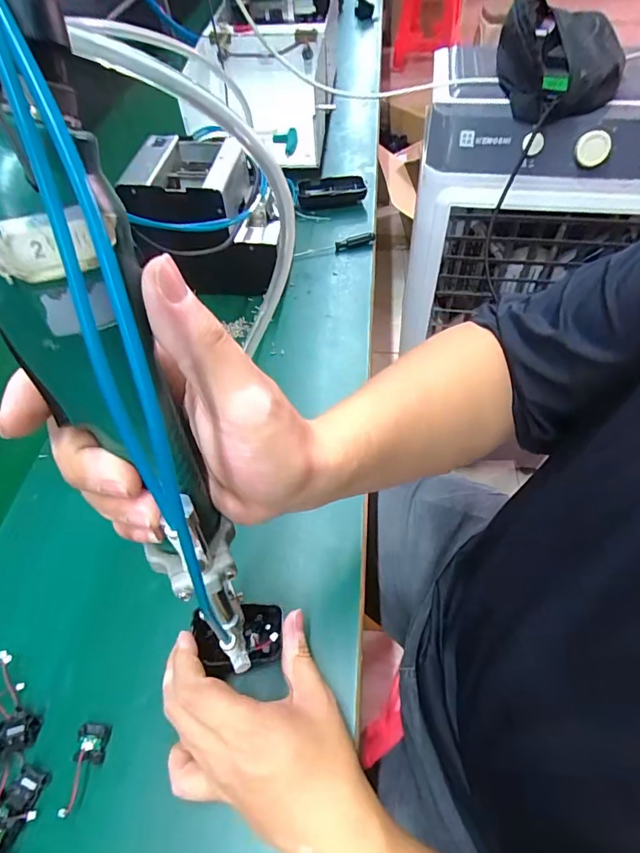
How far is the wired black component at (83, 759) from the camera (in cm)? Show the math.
Edge pixels: (91, 722), (67, 818)
Actual size ≈ 7.0 cm
Apparent size = √((91 - 67)² + (818 - 722)²) = 99 px
Focal length ≈ 460 px
Distance = focal length × actual size / apparent size = 460 × 7.0 / 99 = 32.5 cm
